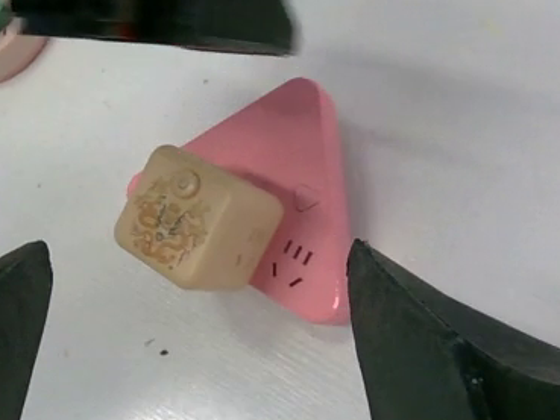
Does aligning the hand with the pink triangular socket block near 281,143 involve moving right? yes
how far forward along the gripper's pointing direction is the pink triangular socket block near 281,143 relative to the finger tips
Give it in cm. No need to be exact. 15 centimeters
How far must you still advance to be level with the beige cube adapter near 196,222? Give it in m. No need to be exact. 0.08 meters
